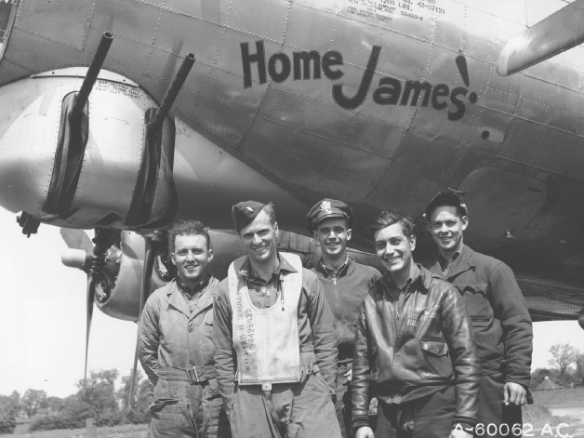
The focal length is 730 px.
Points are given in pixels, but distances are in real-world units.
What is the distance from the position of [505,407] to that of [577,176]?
582cm

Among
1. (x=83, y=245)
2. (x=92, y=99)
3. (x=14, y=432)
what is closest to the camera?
(x=92, y=99)

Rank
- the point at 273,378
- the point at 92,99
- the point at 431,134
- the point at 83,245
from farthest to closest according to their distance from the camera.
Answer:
the point at 83,245 → the point at 431,134 → the point at 92,99 → the point at 273,378

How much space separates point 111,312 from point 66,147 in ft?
23.0

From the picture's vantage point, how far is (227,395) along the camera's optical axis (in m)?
4.11

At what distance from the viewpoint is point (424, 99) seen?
8.15 metres

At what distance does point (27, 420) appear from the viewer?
38.5 m

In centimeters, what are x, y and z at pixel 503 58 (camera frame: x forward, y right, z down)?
(727, 211, -161)

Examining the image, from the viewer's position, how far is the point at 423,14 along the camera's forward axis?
8.14 metres

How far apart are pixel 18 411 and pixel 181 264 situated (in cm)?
5172

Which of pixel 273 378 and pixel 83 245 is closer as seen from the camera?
pixel 273 378

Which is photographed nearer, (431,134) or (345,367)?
(345,367)

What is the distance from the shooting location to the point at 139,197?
272 inches

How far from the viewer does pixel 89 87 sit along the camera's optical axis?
6.45 m

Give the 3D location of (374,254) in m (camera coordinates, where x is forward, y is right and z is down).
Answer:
(10.46, 1.18, 0.51)

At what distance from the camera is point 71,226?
23.7ft

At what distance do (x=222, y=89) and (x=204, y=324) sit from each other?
10.7 ft

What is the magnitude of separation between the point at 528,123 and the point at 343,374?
5.38 metres

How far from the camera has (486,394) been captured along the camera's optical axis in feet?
14.5

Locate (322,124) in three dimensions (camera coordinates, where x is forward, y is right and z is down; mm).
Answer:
(7823, 325, -1019)

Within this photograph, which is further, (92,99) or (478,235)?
(478,235)

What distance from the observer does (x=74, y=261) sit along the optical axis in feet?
45.2

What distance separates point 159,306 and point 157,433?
2.70 ft
